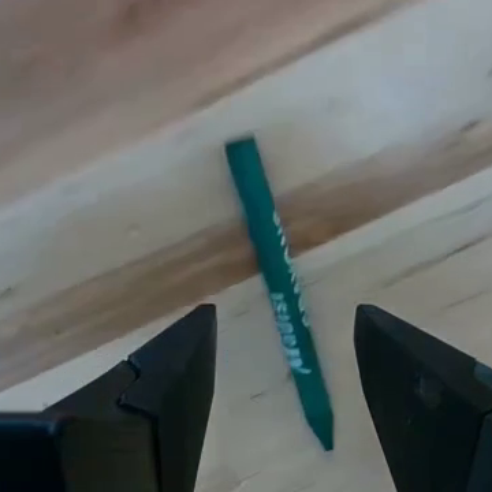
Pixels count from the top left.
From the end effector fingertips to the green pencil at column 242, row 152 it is 4.5 centimeters.
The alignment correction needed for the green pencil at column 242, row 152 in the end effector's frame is 1.3 centimeters to the left and 4.1 centimeters up.
